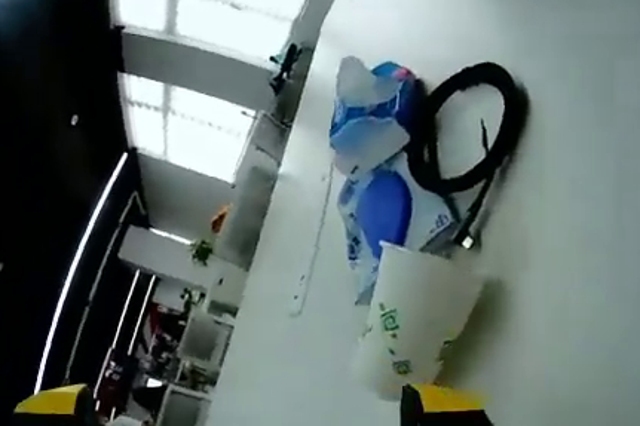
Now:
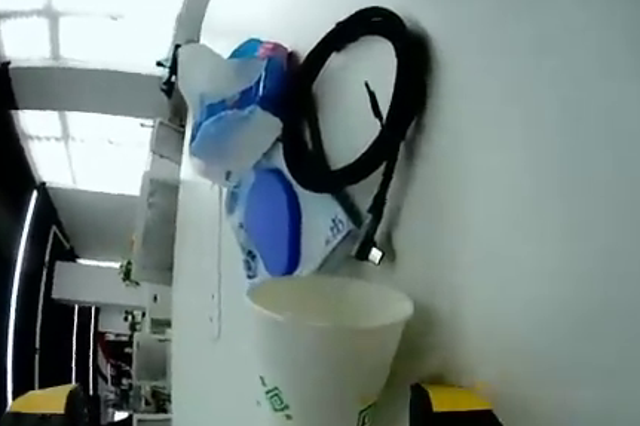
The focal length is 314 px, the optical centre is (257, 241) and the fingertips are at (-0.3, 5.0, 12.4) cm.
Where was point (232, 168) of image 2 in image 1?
[359, 165]
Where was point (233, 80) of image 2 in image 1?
[373, 93]
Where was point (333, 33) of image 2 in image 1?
[459, 75]
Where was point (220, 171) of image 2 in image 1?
[349, 165]
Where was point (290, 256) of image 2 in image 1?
[397, 240]
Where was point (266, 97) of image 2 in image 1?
[400, 113]
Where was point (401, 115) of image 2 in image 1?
[502, 147]
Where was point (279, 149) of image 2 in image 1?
[403, 156]
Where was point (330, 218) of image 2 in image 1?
[437, 214]
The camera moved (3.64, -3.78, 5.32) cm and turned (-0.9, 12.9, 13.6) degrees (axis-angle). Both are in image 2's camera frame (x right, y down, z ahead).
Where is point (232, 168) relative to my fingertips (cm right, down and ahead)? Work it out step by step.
Match in image 1: (359, 165)
Lens distortion: too large to triangulate
Estimated depth ~ 27.2 cm
Right of the camera ~ -2.2 cm
Down from the camera ~ -6.5 cm
Offset = (right, down, depth) - fingertips = (-2.2, -6.5, 27.2) - (-0.3, 5.0, 12.4) = (-1.9, -11.5, 14.8) cm
Between the fingers? no
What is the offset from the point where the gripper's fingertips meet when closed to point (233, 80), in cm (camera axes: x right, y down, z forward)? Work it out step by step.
Match in image 1: (373, 93)
Lens distortion: too large to triangulate
Estimated depth ~ 25.4 cm
Right of the camera ~ -2.1 cm
Down from the camera ~ -14.4 cm
Offset = (right, down, depth) - fingertips = (-2.1, -14.4, 25.4) - (-0.3, 5.0, 12.4) = (-1.8, -19.4, 13.0) cm
Between the fingers? no
